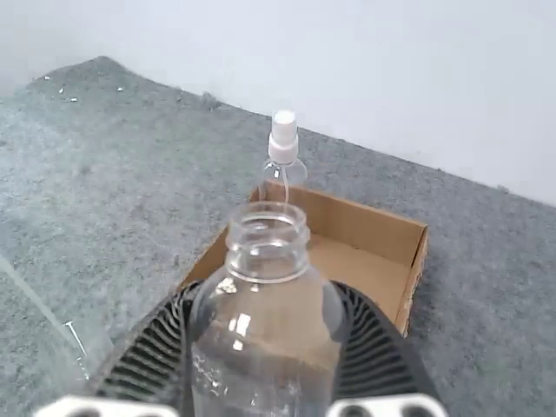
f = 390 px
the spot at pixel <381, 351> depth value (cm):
9
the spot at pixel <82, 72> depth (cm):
64
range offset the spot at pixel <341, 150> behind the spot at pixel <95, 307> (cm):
16
